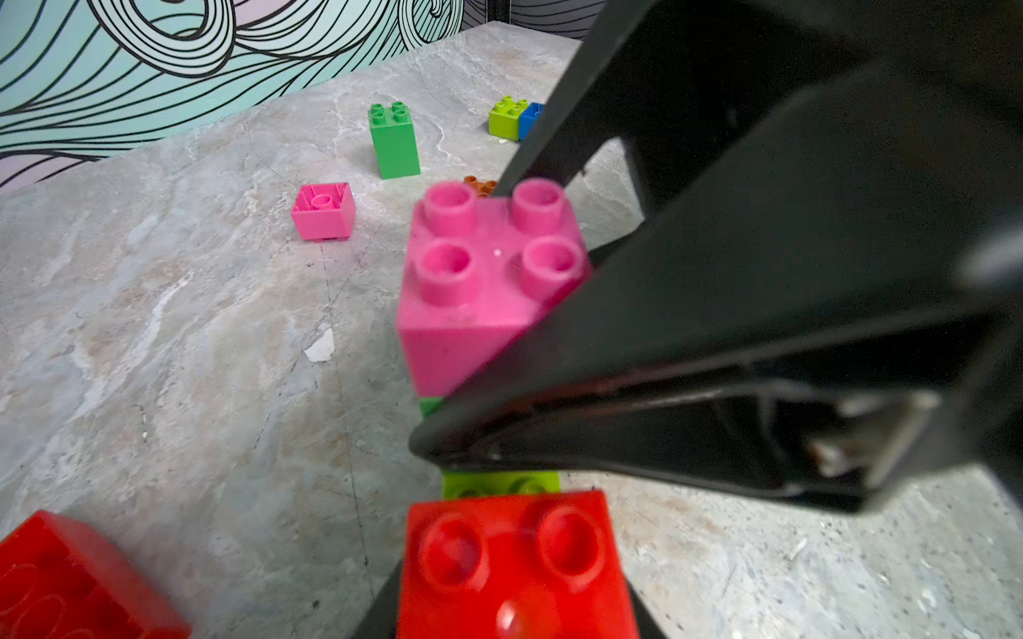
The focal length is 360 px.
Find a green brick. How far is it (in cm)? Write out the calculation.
Pixel: (392, 131)
Edges: (373, 143), (414, 136)
Size in the image = √((414 - 373)² + (143 - 136)²) = 42 px
Real size ≈ 3.2 cm
Depth = focal length × real size / size in the image = 360 × 3.2 / 42 = 27.4 cm
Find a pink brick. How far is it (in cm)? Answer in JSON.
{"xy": [325, 205], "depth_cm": 23.6}
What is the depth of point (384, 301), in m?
0.215
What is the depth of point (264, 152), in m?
0.322
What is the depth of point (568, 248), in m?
0.060
